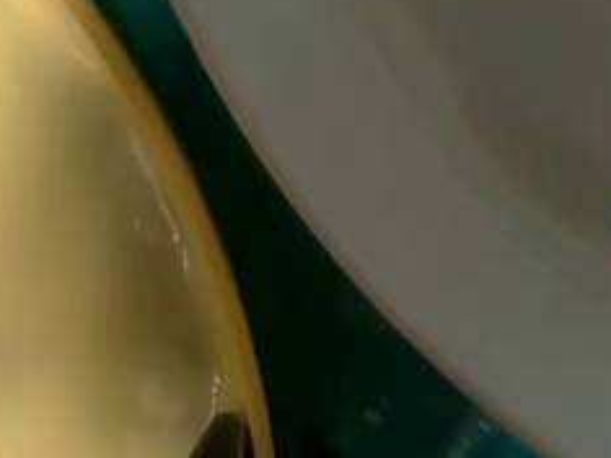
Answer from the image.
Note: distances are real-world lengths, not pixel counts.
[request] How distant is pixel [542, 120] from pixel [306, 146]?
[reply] Around 2.3cm
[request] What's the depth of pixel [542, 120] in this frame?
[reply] Around 8.3cm
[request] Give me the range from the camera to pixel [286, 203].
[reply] Around 9.3cm
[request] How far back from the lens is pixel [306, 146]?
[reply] Around 8.6cm
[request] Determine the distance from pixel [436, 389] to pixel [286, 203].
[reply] Around 2.8cm
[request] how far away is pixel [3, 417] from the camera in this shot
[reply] Around 10.8cm
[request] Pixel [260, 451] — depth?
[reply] Around 9.9cm
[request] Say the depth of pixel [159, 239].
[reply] Around 9.6cm
